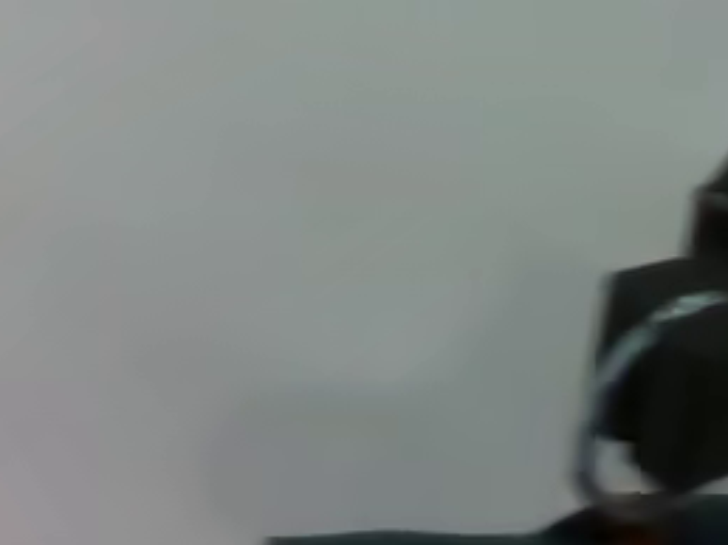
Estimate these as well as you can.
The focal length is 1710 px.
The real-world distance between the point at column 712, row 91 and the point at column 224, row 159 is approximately 16.4 cm.
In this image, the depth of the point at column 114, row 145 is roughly 53.8 cm.
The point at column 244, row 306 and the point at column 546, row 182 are 10.6 cm apart.
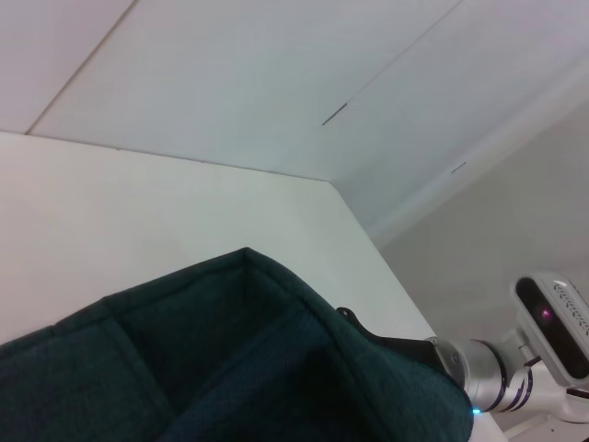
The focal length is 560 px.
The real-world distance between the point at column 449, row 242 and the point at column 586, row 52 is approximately 63.5 cm.
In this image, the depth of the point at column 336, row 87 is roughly 66.3 cm.
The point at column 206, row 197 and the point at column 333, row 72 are 19.9 cm apart.
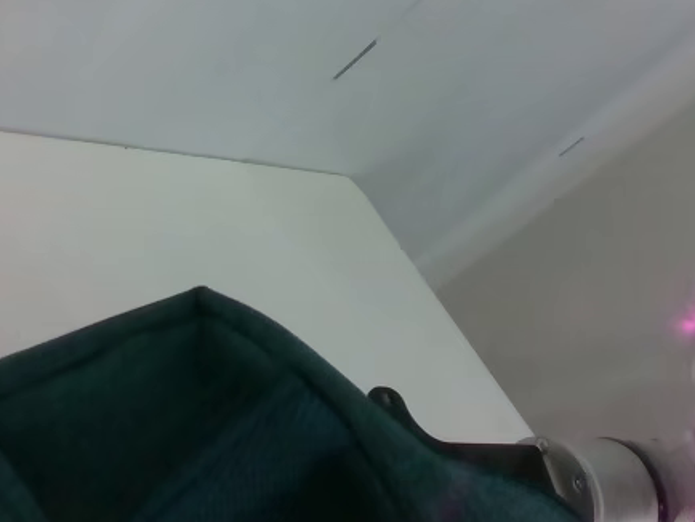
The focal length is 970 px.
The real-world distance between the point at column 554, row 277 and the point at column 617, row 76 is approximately 48.2 cm.
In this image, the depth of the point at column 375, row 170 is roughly 99.3 cm.
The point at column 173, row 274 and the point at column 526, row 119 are 61.2 cm apart.
